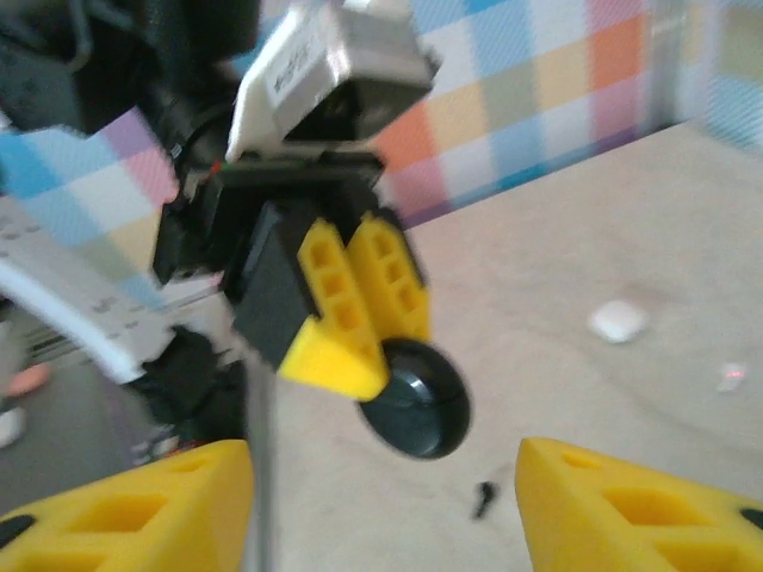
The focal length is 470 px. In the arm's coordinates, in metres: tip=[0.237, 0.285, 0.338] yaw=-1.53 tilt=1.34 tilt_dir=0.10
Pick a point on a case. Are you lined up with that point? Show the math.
Case: pixel (417, 399)
Where the gripper would land if lowered straight down: below the picture
Error right in the picture: about 0.000 m
Error up in the picture: about 0.051 m
Picture right, in the arm's axes = (cos(yaw), sin(yaw)) = (cos(-1.53), sin(-1.53)) = (0.041, -0.999)
Picture up, in the arm's axes = (-sin(yaw), cos(yaw)) = (0.999, 0.041)
Move = error right * picture right + error up * picture up = 0.000 * (0.041, -0.999) + 0.051 * (0.999, 0.041) = (0.051, 0.002) m
Goal = tip + move = (0.237, 0.285) + (0.051, 0.002) = (0.288, 0.287) m
Length of the move = sqrt(0.051^2 + 0.002^2) = 0.051 m
Lined up (within 0.02 m)? 0.051 >= 0.02, so no
